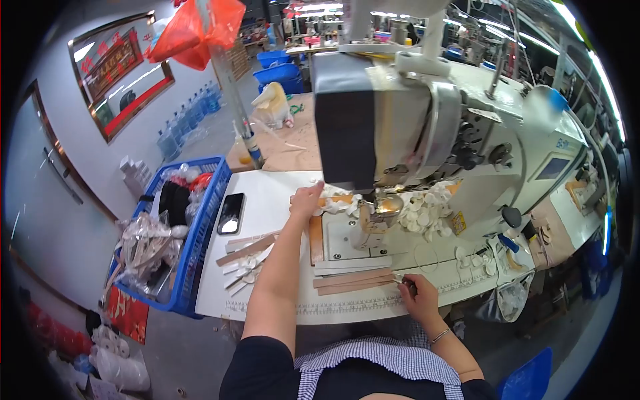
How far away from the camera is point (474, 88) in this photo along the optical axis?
0.134 metres

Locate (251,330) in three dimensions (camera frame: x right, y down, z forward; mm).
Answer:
(-111, 211, 275)

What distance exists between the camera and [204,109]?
2939mm

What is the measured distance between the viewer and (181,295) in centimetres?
42.3

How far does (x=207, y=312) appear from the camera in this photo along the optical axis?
0.415m

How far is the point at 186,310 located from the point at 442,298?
0.672 m

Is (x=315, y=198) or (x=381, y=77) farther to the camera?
(x=315, y=198)

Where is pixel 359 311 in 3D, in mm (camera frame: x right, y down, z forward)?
(90, 241, 398)

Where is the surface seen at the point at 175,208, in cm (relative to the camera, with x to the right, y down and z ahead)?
(-50.3, 2.2, 59.0)

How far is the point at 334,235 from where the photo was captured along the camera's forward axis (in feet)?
1.666

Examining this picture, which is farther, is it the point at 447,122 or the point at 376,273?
the point at 376,273

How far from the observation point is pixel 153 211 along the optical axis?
668 millimetres

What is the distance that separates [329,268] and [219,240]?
0.330m

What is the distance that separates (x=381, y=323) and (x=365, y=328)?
0.173 feet

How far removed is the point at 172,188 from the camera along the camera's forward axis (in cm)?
61.2

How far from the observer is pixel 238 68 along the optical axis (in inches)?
158.85

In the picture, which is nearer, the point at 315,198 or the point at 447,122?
the point at 447,122

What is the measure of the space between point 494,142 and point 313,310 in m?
0.452

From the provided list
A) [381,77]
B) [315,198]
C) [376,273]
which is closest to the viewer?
[381,77]

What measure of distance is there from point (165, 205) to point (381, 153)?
713 mm

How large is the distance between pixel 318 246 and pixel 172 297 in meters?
0.423

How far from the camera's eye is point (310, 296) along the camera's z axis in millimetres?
434

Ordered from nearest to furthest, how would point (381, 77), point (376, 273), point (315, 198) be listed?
point (381, 77)
point (376, 273)
point (315, 198)
